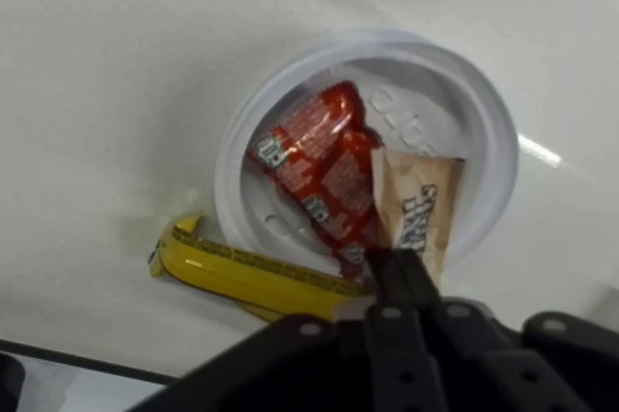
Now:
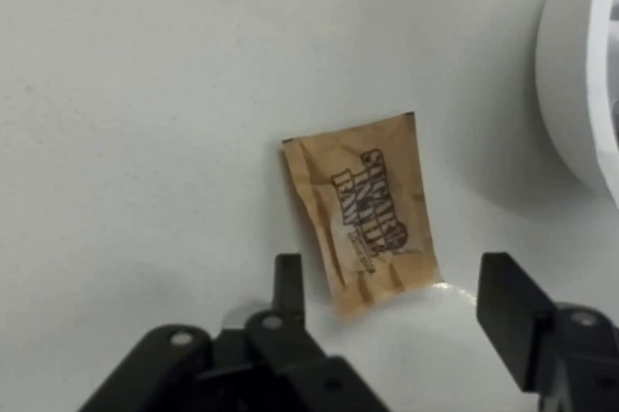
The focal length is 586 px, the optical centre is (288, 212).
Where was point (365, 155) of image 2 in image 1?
moved
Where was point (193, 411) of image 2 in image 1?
on the gripper
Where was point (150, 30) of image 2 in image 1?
out of view
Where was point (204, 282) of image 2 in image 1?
out of view
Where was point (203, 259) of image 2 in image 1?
out of view
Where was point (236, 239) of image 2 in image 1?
out of view
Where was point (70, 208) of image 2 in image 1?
out of view
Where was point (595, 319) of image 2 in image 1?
on the gripper
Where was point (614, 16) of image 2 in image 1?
out of view
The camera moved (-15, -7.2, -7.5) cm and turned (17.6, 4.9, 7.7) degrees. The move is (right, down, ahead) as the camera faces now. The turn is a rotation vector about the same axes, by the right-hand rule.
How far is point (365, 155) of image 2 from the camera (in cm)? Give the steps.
Same point in image 1: it moved, so can't triangulate
Depth ≈ 19.7 cm
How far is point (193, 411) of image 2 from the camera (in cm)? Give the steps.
Same point in image 1: it moves with the camera, so can't triangulate
Depth ≈ 11.4 cm
